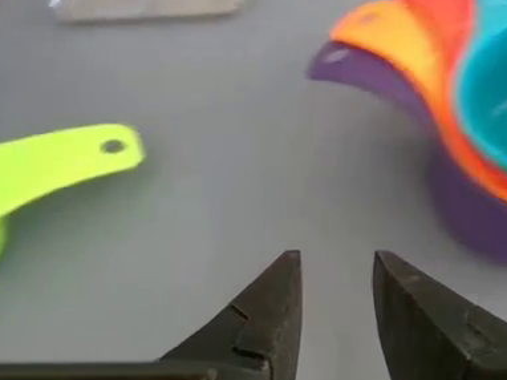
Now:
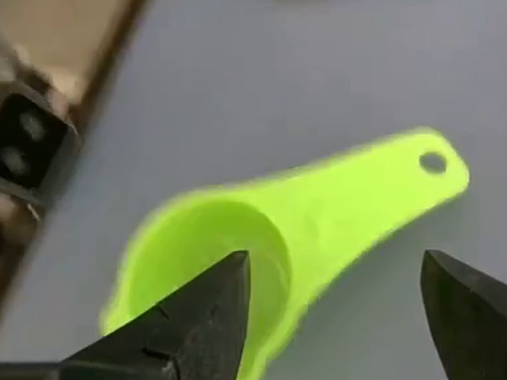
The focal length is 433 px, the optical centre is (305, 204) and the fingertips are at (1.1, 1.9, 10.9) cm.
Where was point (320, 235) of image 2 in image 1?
out of view
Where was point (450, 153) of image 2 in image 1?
[131, 141]
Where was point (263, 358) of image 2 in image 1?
out of view
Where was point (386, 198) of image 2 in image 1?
[61, 166]
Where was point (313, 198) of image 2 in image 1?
[1, 163]
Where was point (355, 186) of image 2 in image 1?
[39, 157]
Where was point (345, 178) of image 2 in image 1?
[34, 151]
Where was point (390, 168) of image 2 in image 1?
[76, 146]
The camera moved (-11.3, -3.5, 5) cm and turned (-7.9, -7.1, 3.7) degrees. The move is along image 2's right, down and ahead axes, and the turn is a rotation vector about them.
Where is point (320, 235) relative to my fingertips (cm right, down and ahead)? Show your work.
In image 1: out of view, so can't triangulate
Depth ≈ 14.3 cm
Right of the camera = (x - centre x) * depth / focal length = (320 - 305) * 14.3 / 433 = 0.5 cm
Down from the camera = (y - centre y) * depth / focal length = (235 - 204) * 14.3 / 433 = 1.0 cm
From the fingertips = (right, down, depth) - fingertips = (0.5, 1.0, 14.3) - (1.1, 1.9, 10.9) = (-0.6, -0.9, 3.4) cm
Between the fingers? no
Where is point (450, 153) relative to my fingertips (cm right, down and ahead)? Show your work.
In image 1: (131, 141)
Lens distortion: small
Without the rotation = (131, 141) rotated by (7.9, 7.1, -3.7) degrees = (181, 92)
Shift in x = 181 - 450 = -269 px
Pixels from centre = 181 - 305 = -124 px
Depth = (focal length * move right - pixels from centre * move ahead) / shift = (433 * (-11.3) - (-124) * 5) / (-269) = (-4892.9 - (-620)) / (-269) = -4272.9 / (-269) = 15.9 cm
Right of the camera = (x - centre x) * depth / focal length = (450 - 305) * 15.9 / 433 = 5.3 cm
Down from the camera = (y - centre y) * depth / focal length = (153 - 204) * 15.9 / 433 = -1.9 cm
From the fingertips = (right, down, depth) - fingertips = (5.3, -1.9, 15.9) - (1.1, 1.9, 10.9) = (4.2, -3.8, 5.0) cm
Between the fingers? no
